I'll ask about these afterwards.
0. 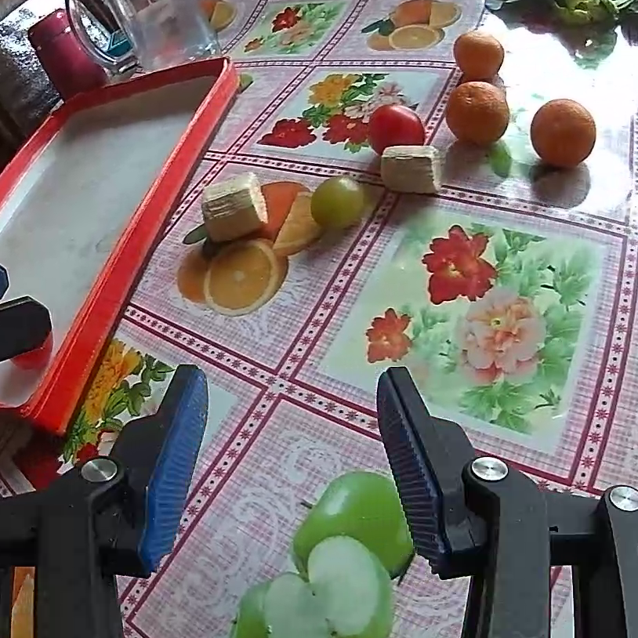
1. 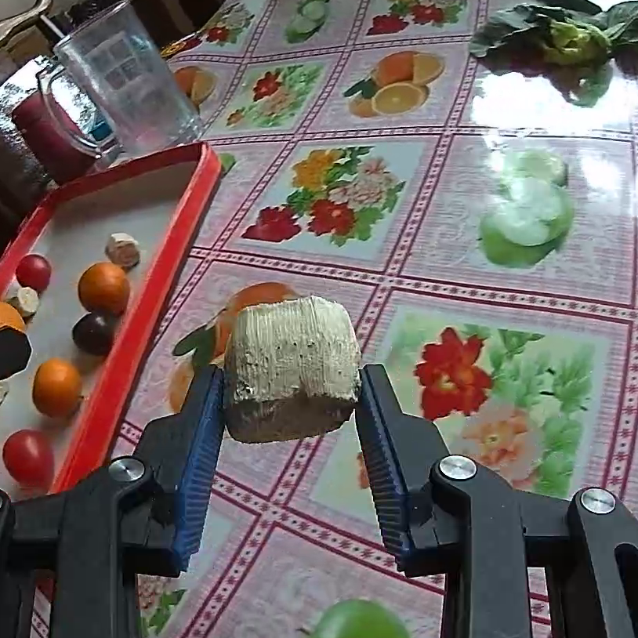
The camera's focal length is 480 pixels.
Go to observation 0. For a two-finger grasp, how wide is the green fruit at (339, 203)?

2.6 centimetres

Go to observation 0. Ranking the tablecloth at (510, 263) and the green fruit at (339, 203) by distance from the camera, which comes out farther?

the green fruit

